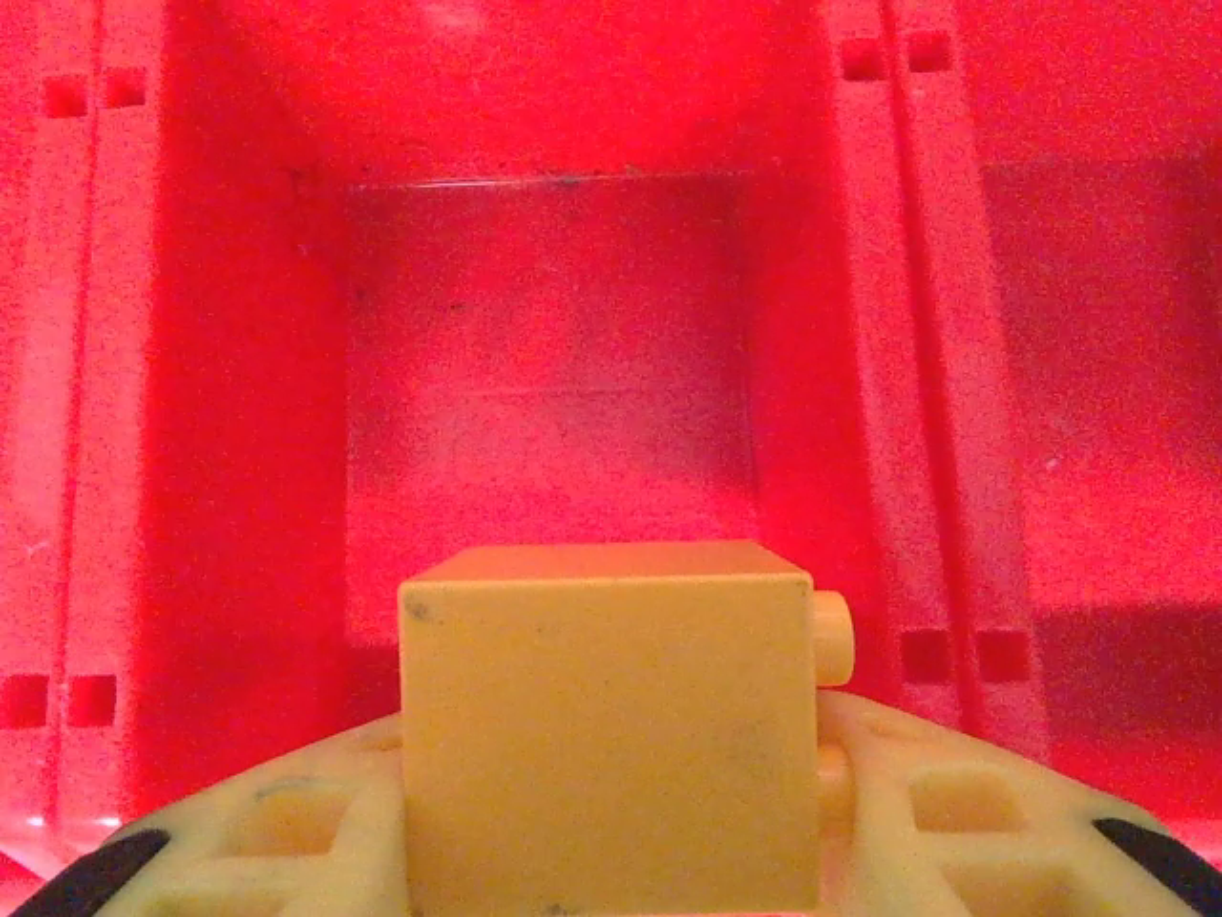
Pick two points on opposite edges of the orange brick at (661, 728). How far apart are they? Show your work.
Actual size ≈ 3.6 cm
Endpoints: (402, 734), (816, 725)
Apparent size = √((816 - 402)² + (734 - 725)²) = 414 px
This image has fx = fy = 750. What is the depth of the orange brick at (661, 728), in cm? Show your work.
Distance = focal length × actual size / apparent size = 750 × 3.6 / 414 = 6.5 cm
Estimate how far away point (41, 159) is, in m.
0.110
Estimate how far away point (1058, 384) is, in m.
0.183
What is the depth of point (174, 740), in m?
0.107
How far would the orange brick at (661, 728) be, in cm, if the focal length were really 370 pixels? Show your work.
Distance = focal length × actual size / apparent size = 370 × 3.6 / 414 = 3.2 cm
